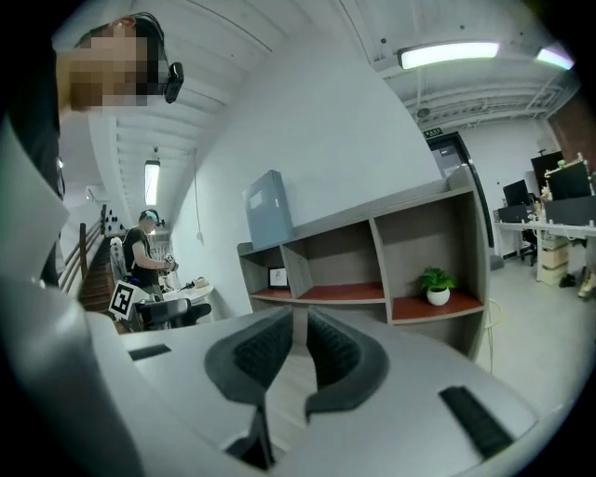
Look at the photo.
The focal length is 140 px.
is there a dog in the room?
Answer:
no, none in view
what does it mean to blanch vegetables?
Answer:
boil them briefly, then chill in ice water
The surface at (199, 254) vs the surface at (360, 278), which is nearer the lens?
Answer:
surface at (360, 278)
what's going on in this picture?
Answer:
a fisheye view past a gripper's dark jaws shows an office-like room with a low shelf unit holding a small potted plant and a grey-blue folder or box, plus a couple of people off to the left.
How far into the scene is the folder seen at (268, 210), counting from the camera (inches)?
Answer:
23.9
What is the depth value of the surface at (400, 224) (inches)?
Answer:
15.6
